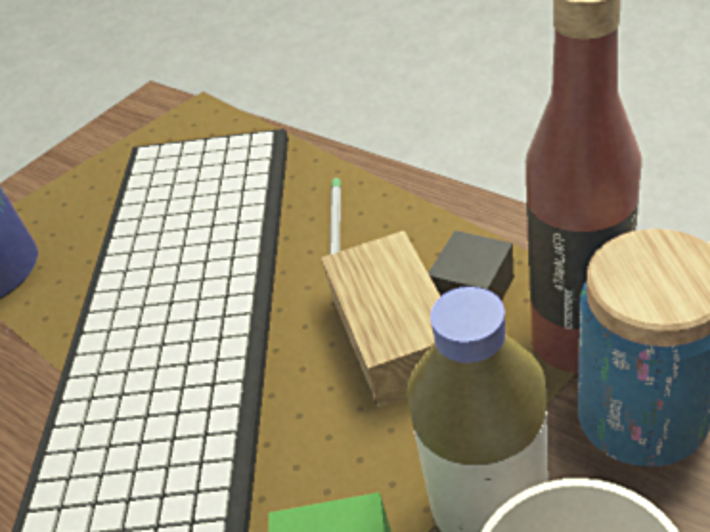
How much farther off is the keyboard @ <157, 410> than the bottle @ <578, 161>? 11.6 cm
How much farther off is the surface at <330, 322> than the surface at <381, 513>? 16.4 cm
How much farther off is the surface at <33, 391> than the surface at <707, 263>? 18.1 cm
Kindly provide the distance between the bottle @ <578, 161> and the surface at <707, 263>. 7.9 cm
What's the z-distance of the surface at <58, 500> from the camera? 48.4 cm
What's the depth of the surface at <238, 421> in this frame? 50.5 cm
